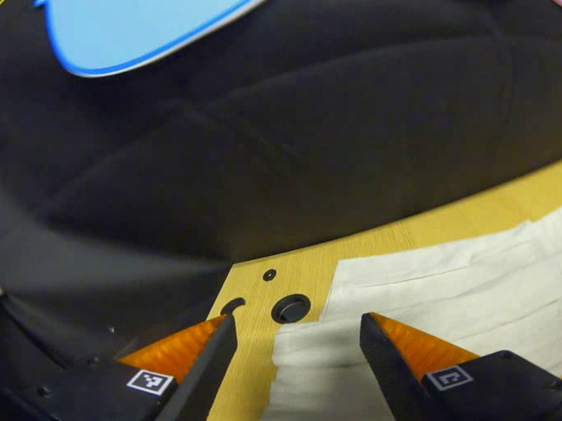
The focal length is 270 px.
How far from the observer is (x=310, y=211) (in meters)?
0.336

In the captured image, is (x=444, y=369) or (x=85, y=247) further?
(x=85, y=247)

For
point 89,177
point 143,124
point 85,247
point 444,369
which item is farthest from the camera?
point 85,247

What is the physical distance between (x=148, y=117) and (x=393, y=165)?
0.275 metres

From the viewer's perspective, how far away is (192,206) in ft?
1.062

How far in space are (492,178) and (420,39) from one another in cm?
25.4

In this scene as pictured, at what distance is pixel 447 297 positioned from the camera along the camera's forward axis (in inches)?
8.20

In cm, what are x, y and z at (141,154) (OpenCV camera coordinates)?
(-15.8, -6.9, 26.1)

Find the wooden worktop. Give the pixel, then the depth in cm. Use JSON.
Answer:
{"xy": [296, 278], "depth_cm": 35.9}

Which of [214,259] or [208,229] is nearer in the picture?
[208,229]

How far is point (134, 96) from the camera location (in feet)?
0.687

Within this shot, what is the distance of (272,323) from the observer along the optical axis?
29.5cm

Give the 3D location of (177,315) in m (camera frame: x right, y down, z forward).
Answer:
(-0.199, 0.228, 0.438)

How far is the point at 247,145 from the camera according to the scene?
0.847 ft

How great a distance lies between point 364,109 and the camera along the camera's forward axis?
0.224 m

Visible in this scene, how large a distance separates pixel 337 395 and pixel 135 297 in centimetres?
38.6

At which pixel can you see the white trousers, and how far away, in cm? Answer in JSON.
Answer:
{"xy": [492, 302], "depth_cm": 16.7}

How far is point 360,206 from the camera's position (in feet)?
1.083

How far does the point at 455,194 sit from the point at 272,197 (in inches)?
10.18
